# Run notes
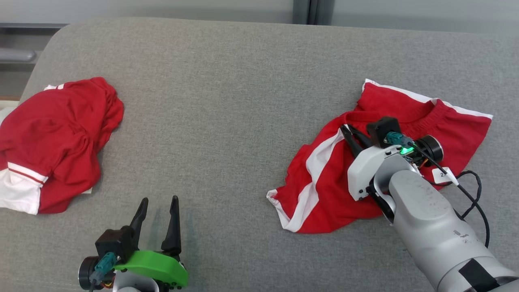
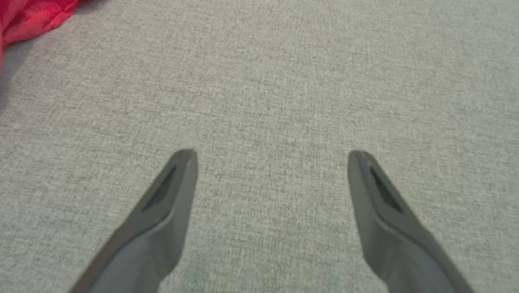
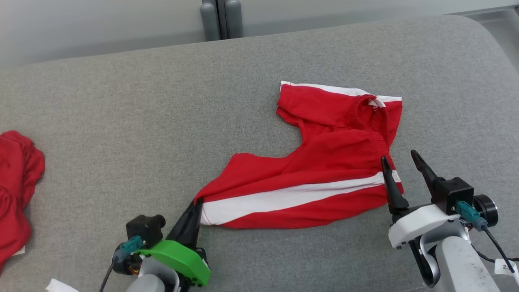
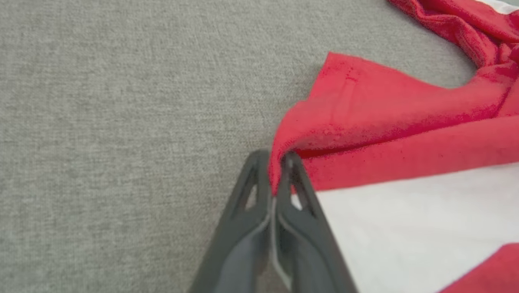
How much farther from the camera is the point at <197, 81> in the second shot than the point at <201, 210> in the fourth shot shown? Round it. 6 cm
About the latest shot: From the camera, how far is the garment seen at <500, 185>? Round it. 17 cm
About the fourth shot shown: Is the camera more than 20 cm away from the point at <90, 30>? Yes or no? no
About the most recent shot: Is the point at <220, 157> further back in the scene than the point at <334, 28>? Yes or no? no
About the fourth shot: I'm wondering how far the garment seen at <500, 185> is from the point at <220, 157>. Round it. 13 cm
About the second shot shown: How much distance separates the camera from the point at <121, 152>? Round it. 16 cm
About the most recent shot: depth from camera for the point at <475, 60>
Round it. 24 cm
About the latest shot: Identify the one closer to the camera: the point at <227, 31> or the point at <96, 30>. the point at <96, 30>
